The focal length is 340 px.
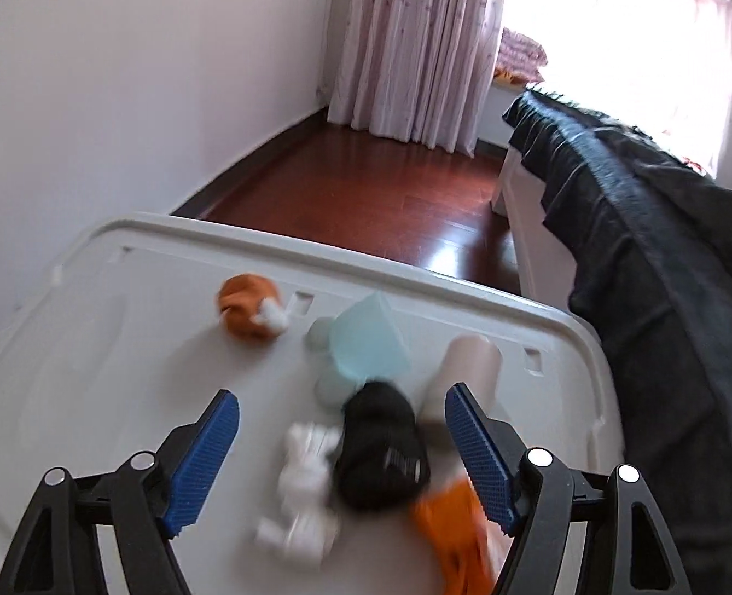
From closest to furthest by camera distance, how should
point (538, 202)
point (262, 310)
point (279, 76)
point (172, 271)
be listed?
point (262, 310)
point (172, 271)
point (538, 202)
point (279, 76)

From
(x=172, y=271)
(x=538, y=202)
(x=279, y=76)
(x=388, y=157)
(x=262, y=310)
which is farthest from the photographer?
(x=388, y=157)

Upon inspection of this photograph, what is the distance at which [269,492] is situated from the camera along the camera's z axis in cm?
18.5

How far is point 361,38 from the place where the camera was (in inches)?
52.91

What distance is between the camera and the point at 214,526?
16.0 cm

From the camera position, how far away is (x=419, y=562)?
163 mm

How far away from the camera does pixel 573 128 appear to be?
57.0 centimetres

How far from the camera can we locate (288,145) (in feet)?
4.702

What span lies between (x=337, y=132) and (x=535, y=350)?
1.688 meters

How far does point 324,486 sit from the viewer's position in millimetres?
172

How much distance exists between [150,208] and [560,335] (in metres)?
0.913

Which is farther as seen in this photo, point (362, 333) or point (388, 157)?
point (388, 157)

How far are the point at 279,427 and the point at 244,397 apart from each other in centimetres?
3.6

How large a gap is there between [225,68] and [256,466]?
42.33 inches

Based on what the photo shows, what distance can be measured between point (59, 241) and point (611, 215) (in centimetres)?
95.5

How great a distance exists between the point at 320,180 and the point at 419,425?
3.913 feet

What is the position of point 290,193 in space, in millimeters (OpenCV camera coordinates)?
(-267, -374, 1144)

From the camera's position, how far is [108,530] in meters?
0.132

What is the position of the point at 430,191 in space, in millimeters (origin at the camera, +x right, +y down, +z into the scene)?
(264, -428, 1306)

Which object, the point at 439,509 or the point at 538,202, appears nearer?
the point at 439,509

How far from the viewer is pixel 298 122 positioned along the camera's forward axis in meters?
1.470

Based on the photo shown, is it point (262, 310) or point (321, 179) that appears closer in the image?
point (262, 310)

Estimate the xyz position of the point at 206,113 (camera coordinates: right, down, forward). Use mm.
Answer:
(-462, -553, 810)
